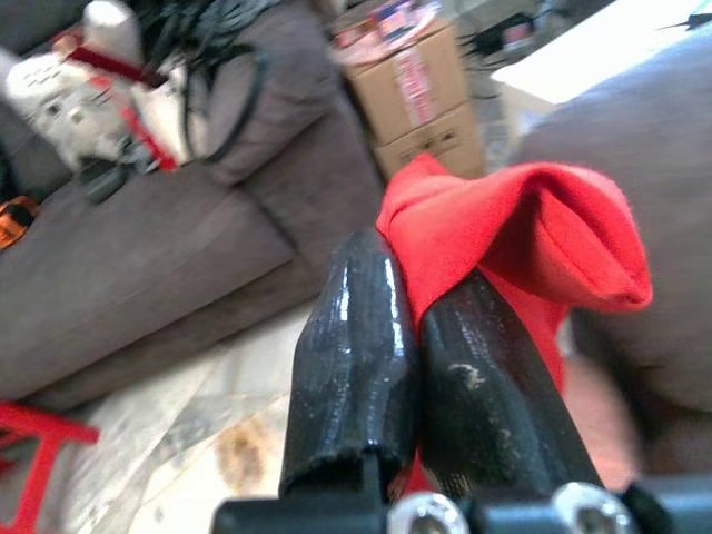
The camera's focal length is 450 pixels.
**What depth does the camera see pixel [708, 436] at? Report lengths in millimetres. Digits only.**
326

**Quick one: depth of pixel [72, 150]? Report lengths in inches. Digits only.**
42

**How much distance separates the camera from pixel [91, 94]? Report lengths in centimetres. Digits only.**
95

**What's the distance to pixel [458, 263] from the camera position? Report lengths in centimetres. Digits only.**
6

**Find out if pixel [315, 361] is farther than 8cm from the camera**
no

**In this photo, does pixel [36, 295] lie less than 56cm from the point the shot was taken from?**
no

